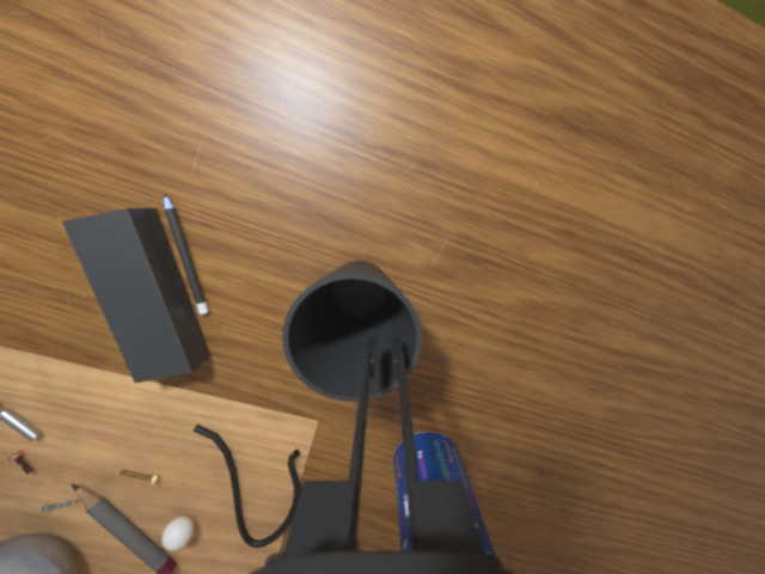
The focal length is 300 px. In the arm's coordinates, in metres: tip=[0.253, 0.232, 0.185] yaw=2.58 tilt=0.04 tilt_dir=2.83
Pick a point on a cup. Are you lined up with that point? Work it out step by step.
Cup: at (344, 329)
Where the gripper would land: (379, 297)
Offset right in the picture ≈ -0.028 m
Offset up in the picture ≈ -0.018 m
Picture right, in the arm's axes = (cos(yaw), sin(yaw)) = (cos(2.58), sin(2.58)) = (-0.846, 0.533)
Picture up, in the arm's axes = (-sin(yaw), cos(yaw)) = (-0.533, -0.846)
Move = offset right × picture right + offset up × picture up = -0.028 × (-0.846, 0.533) + (-0.018) × (-0.533, -0.846) = (0.033, 0.000) m
Target = tip + move = (0.253, 0.232) + (0.033, 0.000) = (0.286, 0.232) m
Distance to move = √(0.033² + 0.000²) = 0.033 m
Lined up (within 0.02 m)? 0.033 ≥ 0.02, so no
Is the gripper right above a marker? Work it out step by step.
Marker: at (126, 531)
Where the gripper would land: (379, 297)
Offset right in the picture ≈ -0.252 m
Offset up in the picture ≈ -0.236 m
Picture right, in the arm's axes = (cos(yaw), sin(yaw)) = (cos(2.58), sin(2.58)) = (-0.846, 0.533)
Picture up, in the arm's axes = (-sin(yaw), cos(yaw)) = (-0.533, -0.846)
Move = offset right × picture right + offset up × picture up = -0.252 × (-0.846, 0.533) + (-0.236) × (-0.533, -0.846) = (0.339, 0.065) m
Target = tip + move = (0.253, 0.232) + (0.339, 0.065) = (0.592, 0.297) m
Distance to move = √(0.339² + 0.065²) = 0.345 m
Lined up (within 0.02 m)? 0.345 ≥ 0.02, so no
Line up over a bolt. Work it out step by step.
Bolt: at (140, 476)
Where the gripper would land: (379, 297)
Offset right in the picture ≈ -0.231 m
Offset up in the picture ≈ -0.176 m
Picture right, in the arm's axes = (cos(yaw), sin(yaw)) = (cos(2.58), sin(2.58)) = (-0.846, 0.533)
Picture up, in the arm's axes = (-sin(yaw), cos(yaw)) = (-0.533, -0.846)
Move = offset right × picture right + offset up × picture up = -0.231 × (-0.846, 0.533) + (-0.176) × (-0.533, -0.846) = (0.289, 0.026) m
Target = tip + move = (0.253, 0.232) + (0.289, 0.026) = (0.542, 0.258) m
Distance to move = √(0.289² + 0.026²) = 0.290 m
Lined up before moving (within 0.02 m)? 0.290 ≥ 0.02, so no
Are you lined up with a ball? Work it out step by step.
Ball: at (178, 533)
Where the gripper would land: (379, 297)
Offset right in the picture ≈ -0.194 m
Offset up in the picture ≈ -0.228 m
Picture right, in the arm's axes = (cos(yaw), sin(yaw)) = (cos(2.58), sin(2.58)) = (-0.846, 0.533)
Picture up, in the arm's axes = (-sin(yaw), cos(yaw)) = (-0.533, -0.846)
Move = offset right × picture right + offset up × picture up = -0.194 × (-0.846, 0.533) + (-0.228) × (-0.533, -0.846) = (0.286, 0.089) m
Target = tip + move = (0.253, 0.232) + (0.286, 0.089) = (0.539, 0.321) m
Distance to move = √(0.286² + 0.089²) = 0.300 m
Lined up (within 0.02 m)? 0.300 ≥ 0.02, so no
